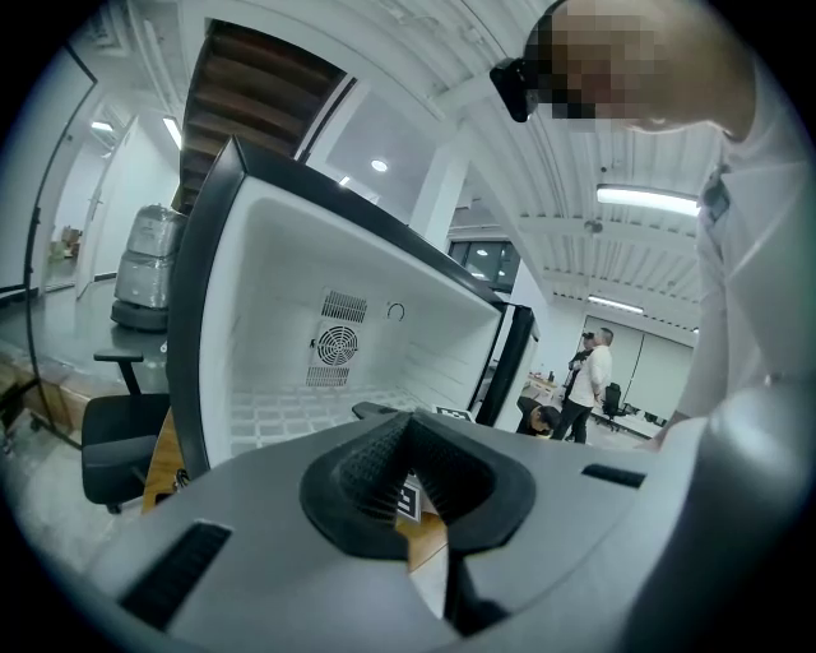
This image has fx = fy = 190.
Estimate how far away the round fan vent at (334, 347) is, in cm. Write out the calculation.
Real size ≈ 8.3 cm
Edge pixels: (322, 360), (352, 330)
Size in pixels = √((352 - 322)² + (360 - 330)²) = 42 px
Depth = focal length × real size / size in pixels = 190 × 8.3 / 42 = 37.5 cm
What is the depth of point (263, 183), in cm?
8.2
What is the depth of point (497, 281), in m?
5.118
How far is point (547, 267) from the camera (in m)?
3.624
